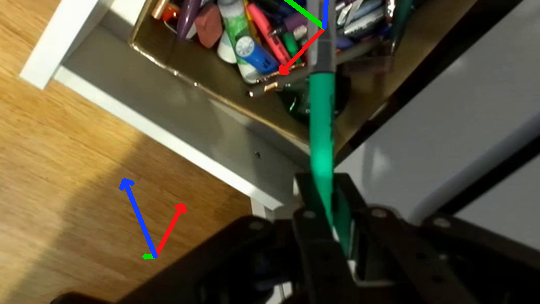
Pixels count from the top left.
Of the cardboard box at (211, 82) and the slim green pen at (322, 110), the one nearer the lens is the slim green pen.
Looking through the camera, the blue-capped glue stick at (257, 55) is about 30.3 cm away.
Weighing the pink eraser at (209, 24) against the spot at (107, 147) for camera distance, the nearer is the pink eraser at (209, 24).
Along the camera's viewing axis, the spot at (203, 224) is 99.8 cm out.
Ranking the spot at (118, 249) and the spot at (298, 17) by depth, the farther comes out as the spot at (118, 249).
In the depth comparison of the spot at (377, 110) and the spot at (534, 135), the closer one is the spot at (534, 135).
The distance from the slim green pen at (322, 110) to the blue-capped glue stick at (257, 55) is 16.3 cm.
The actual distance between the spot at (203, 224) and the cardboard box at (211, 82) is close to 74.9 cm.
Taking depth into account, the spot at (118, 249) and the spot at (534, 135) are 100.3 cm apart.
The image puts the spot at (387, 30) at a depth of 33.5 cm.
